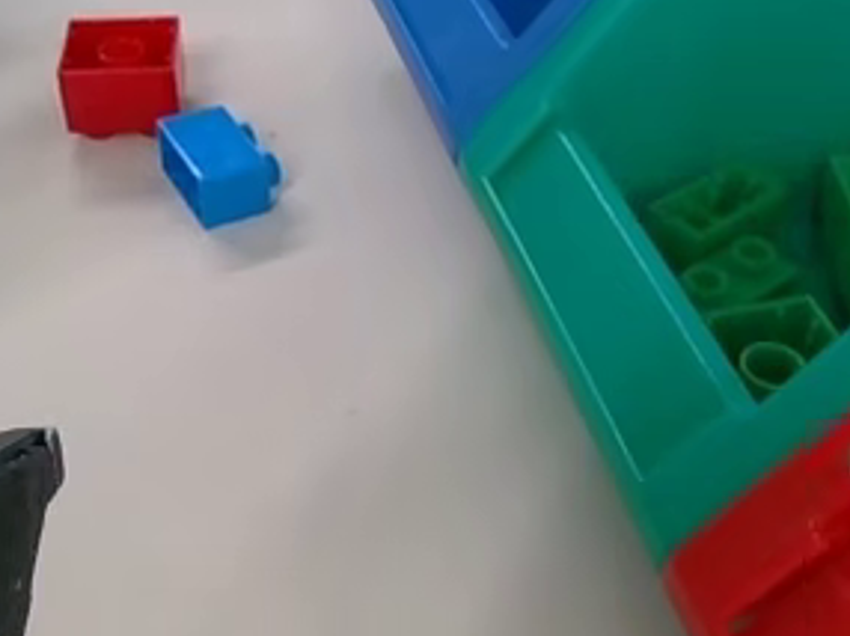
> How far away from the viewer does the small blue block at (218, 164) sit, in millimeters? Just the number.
297
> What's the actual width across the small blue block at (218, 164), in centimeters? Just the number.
2.5
